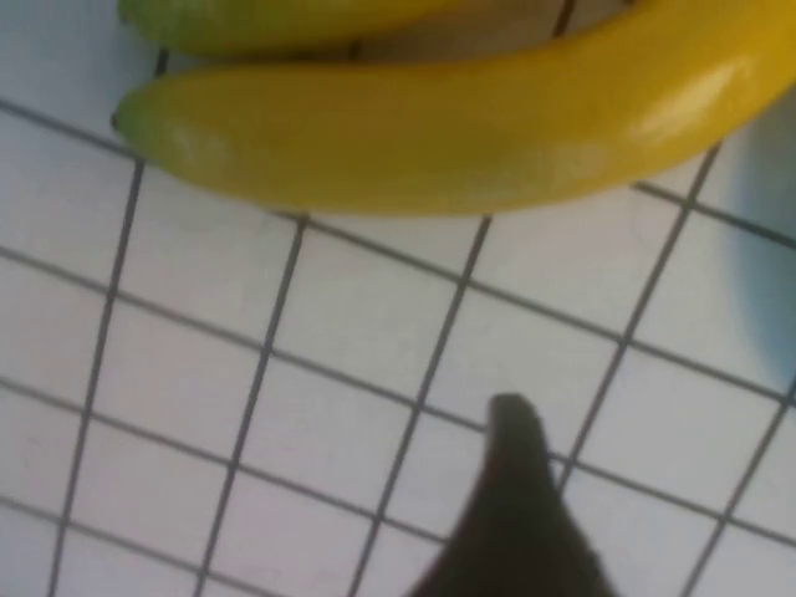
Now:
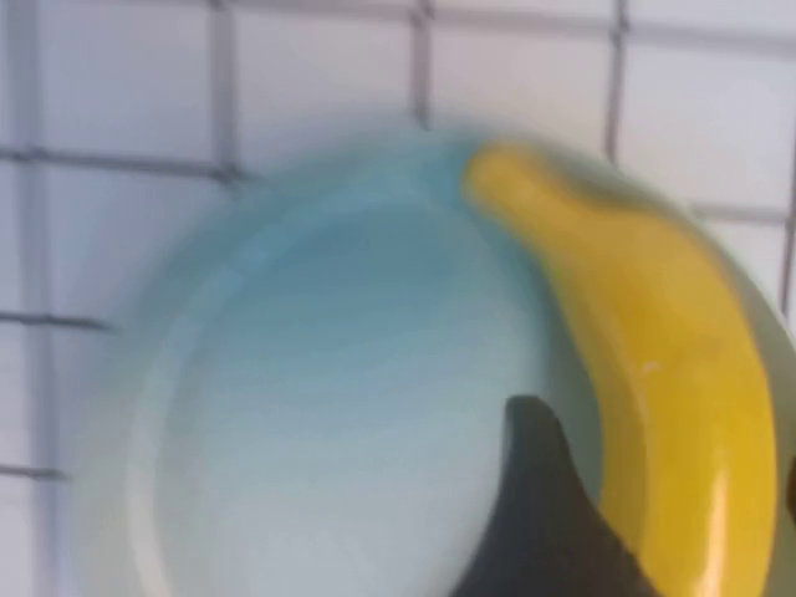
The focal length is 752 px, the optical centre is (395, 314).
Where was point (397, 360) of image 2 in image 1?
out of view
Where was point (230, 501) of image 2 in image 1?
out of view
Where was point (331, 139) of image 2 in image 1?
out of view
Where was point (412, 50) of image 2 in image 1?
out of view
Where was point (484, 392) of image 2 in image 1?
out of view
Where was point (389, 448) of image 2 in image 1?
out of view
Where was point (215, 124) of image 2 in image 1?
out of view
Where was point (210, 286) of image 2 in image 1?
out of view
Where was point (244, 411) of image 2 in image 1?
out of view
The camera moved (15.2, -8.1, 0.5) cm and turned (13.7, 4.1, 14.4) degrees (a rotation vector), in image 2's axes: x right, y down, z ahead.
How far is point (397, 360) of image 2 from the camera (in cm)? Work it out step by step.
Match in image 1: out of view, so can't triangulate
Estimated depth ≈ 20.0 cm
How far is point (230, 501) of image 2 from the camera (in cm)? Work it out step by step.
Match in image 1: out of view, so can't triangulate
Estimated depth ≈ 20.3 cm
